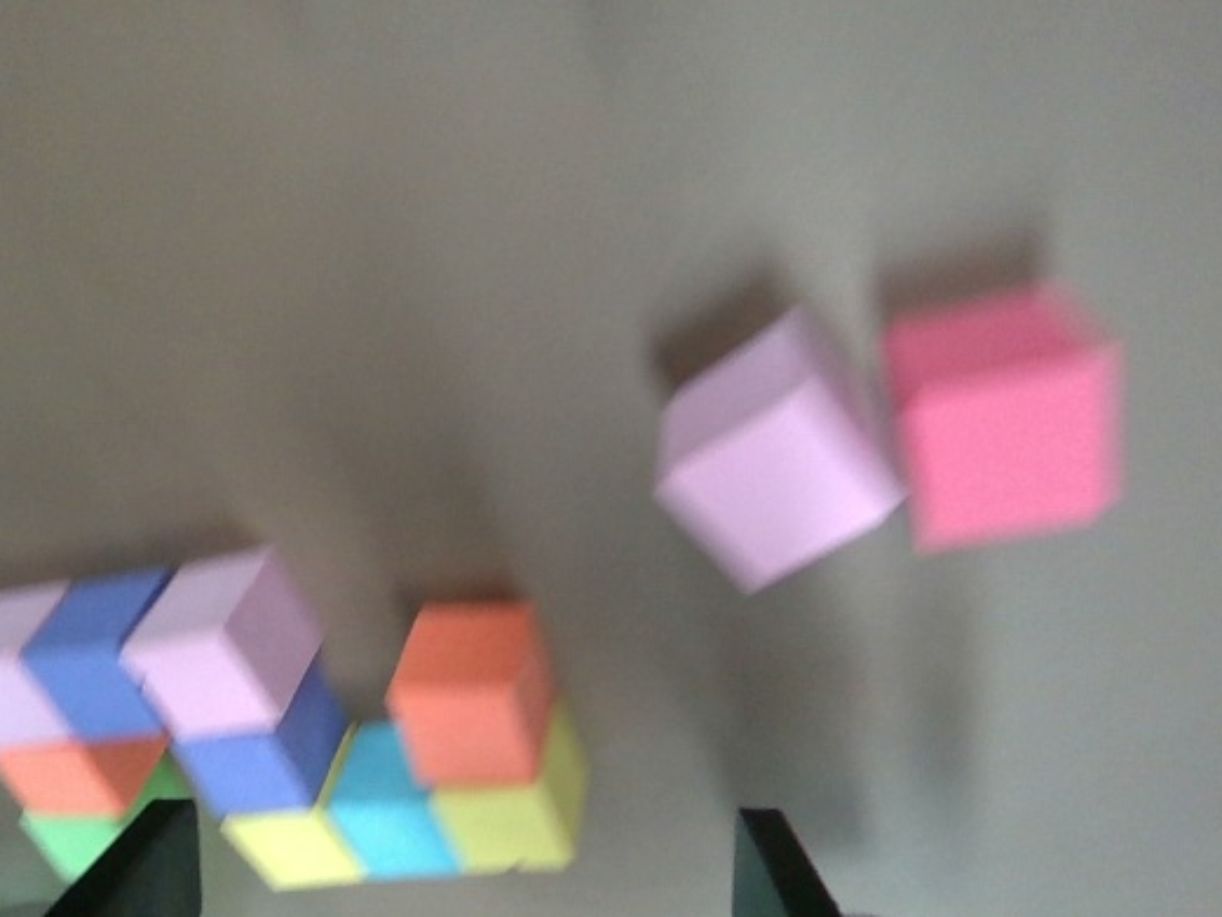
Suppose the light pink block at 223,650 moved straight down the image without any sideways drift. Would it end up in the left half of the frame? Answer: yes
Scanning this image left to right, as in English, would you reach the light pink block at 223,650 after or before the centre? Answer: before
